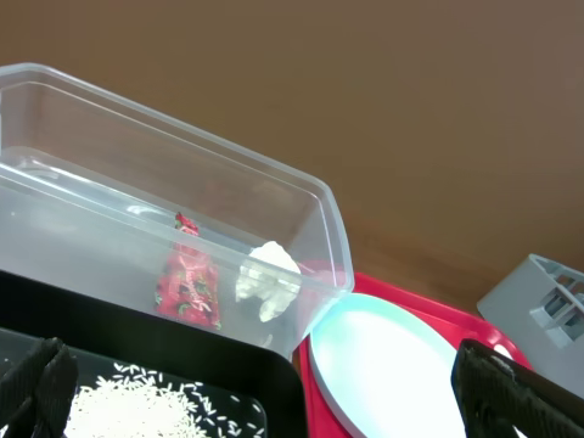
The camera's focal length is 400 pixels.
Need depth of the spot at pixel x=548, y=231 from the camera.
699mm
Guess how far the spot at pixel x=231, y=284 is from the lens.
258mm
For this photo, is the spot at pixel x=104, y=318 or the spot at pixel x=459, y=21 closer to the camera?
The spot at pixel x=104, y=318
Need depth of the spot at pixel x=341, y=24 from the camera.
519mm
What's the distance to the spot at pixel x=372, y=113 from the camera position?
581mm
